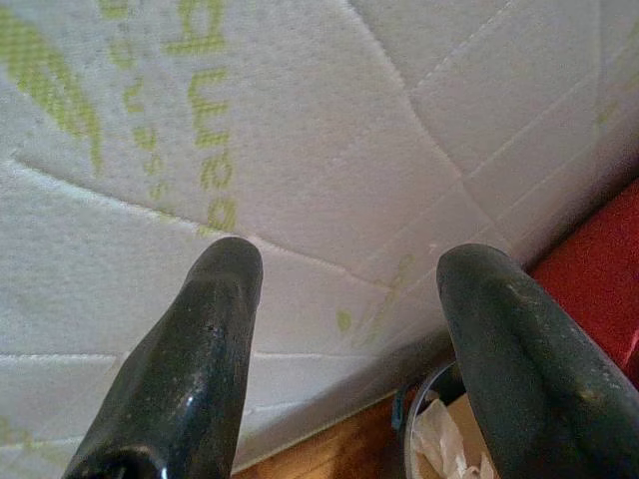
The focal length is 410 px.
distance pixel (x=318, y=365) to pixel (x=420, y=449) (metres): 0.264
pixel (x=53, y=223) depth estimate (metres): 0.144
pixel (x=318, y=365) distance from lens (metres): 0.407
measured depth of pixel (x=420, y=449) (metres): 0.553
